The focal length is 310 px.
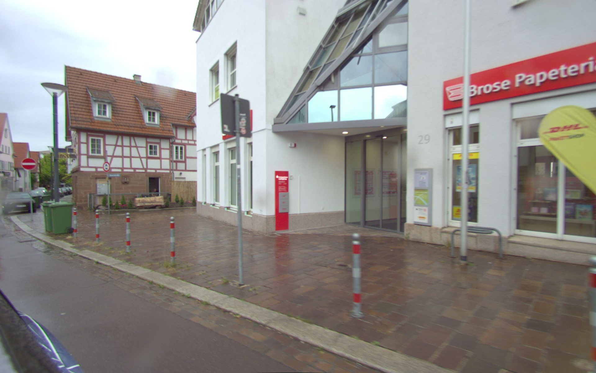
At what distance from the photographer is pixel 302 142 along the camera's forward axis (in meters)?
10.0

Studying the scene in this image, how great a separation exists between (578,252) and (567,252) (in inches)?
5.6

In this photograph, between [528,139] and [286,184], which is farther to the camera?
[286,184]

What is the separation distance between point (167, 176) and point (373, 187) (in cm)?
1907

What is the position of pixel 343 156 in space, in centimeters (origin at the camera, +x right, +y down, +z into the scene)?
(175, -99, 1091)

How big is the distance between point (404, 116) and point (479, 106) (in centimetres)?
187

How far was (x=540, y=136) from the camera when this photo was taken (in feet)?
19.7

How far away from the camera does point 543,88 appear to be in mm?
5768

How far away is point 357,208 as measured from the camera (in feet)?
36.2

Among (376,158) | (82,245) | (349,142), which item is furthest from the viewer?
(376,158)

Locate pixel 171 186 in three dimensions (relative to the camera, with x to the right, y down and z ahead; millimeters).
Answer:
(-10065, 128, 25518)

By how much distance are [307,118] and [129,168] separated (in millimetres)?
19256

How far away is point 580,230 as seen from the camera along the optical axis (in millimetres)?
5889

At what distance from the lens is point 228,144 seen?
1245cm

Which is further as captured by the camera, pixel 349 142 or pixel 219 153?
pixel 219 153

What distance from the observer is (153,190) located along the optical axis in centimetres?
2709

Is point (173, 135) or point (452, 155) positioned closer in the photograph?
point (452, 155)

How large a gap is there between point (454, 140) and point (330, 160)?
13.6ft

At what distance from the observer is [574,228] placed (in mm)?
5825

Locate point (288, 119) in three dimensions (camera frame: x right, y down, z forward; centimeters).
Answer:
(-15, -194, 933)

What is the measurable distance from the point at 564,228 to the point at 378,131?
5217mm

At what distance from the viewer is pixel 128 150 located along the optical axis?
924 inches

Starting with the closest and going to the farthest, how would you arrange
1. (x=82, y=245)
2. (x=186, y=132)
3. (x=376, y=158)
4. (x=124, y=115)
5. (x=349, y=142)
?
(x=82, y=245)
(x=349, y=142)
(x=376, y=158)
(x=124, y=115)
(x=186, y=132)
